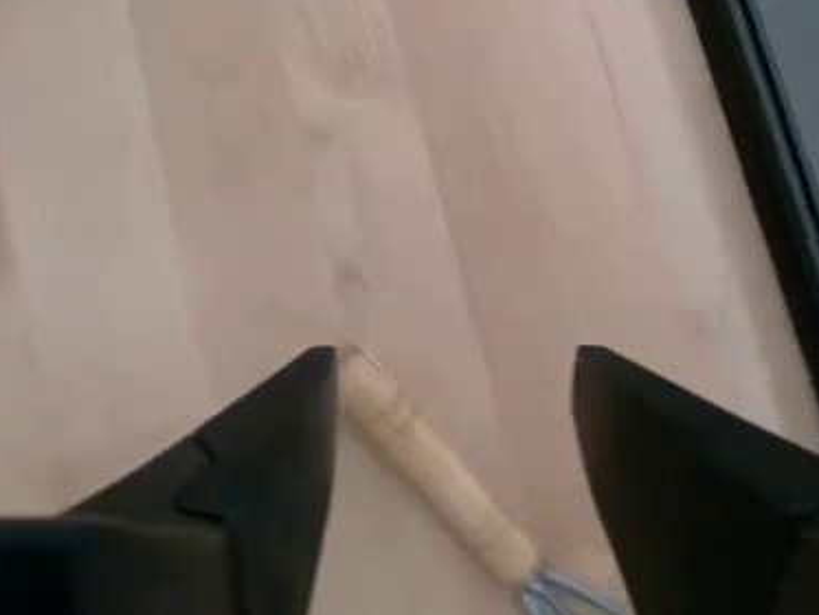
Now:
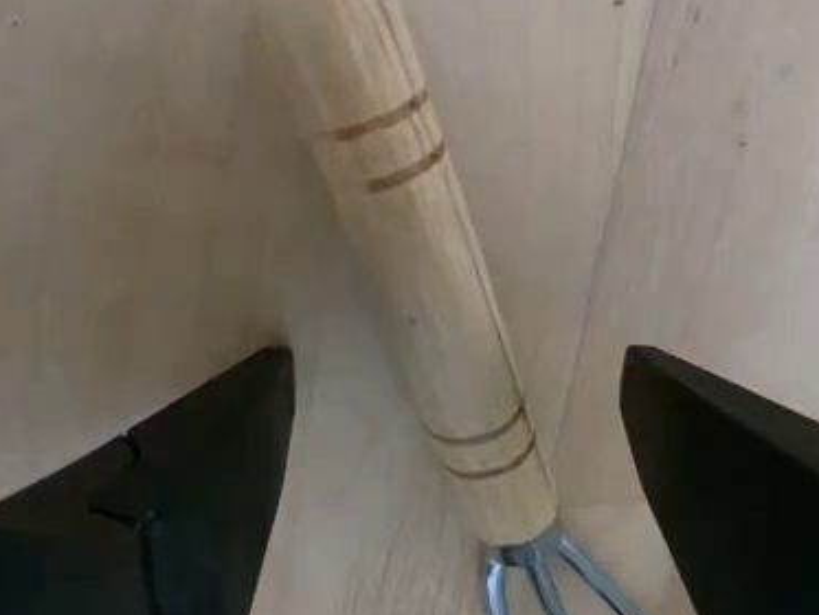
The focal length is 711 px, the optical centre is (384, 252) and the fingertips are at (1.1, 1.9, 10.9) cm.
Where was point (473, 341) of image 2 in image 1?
[461, 485]
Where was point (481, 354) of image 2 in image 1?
[472, 485]
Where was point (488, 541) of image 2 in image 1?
[506, 578]
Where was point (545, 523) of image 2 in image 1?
[533, 559]
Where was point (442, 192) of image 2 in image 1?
[429, 430]
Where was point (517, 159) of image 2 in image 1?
[449, 413]
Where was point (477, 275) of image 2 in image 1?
[453, 458]
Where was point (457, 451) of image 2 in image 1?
[471, 535]
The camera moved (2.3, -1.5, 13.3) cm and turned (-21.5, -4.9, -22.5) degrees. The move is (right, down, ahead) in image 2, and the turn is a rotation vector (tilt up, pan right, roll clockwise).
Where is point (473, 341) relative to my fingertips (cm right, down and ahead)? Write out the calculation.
In image 1: (461, 485)
Lens distortion: small
With the camera's turn undone = (461, 485) rotated by (21.5, 4.9, 22.5) degrees = (476, 240)
Shift in y = 240 - 341 = -101 px
Pixels from centre = 240 - 252 = -12 px
Depth = (focal length * move down - pixels from centre * move ahead) / shift = (711 * (-1.5) - (-12) * 13.3) / (-101) = (-1066.5 - (-159.6)) / (-101) = -906.9 / (-101) = 9.0 cm
Right of the camera = (x - centre x) * depth / focal length = (473 - 384) * 9.0 / 711 = 1.1 cm
Down from the camera = (y - centre y) * depth / focal length = (341 - 252) * 9.0 / 711 = 1.1 cm
From the fingertips = (right, down, depth) - fingertips = (1.1, 1.1, 9.0) - (1.1, 1.9, 10.9) = (0.0, -0.8, -1.9) cm
Between the fingers? maybe
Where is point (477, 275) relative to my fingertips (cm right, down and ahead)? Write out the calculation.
In image 1: (453, 458)
Lens distortion: small
With the camera's turn undone = (453, 458) rotated by (21.5, 4.9, 22.5) degrees = (479, 215)
Shift in y = 215 - 275 = -60 px
Pixels from centre = 215 - 252 = -37 px
Depth = (focal length * move down - pixels from centre * move ahead) / shift = (711 * (-1.5) - (-37) * 13.3) / (-60) = (-1066.5 - (-492.1)) / (-60) = -574.4 / (-60) = 9.6 cm
Right of the camera = (x - centre x) * depth / focal length = (477 - 384) * 9.6 / 711 = 1.3 cm
Down from the camera = (y - centre y) * depth / focal length = (275 - 252) * 9.6 / 711 = 0.3 cm
From the fingertips = (right, down, depth) - fingertips = (1.3, 0.3, 9.6) - (1.1, 1.9, 10.9) = (0.2, -1.6, -1.3) cm
Between the fingers? no
